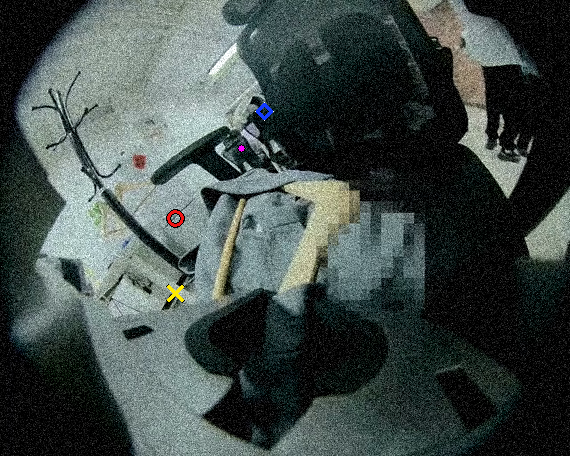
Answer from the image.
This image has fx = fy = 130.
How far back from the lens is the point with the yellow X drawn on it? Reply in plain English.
0.794 meters, roughly.
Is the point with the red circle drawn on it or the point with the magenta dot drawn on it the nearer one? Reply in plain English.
The point with the red circle drawn on it is nearer.
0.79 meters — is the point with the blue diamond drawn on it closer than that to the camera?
No
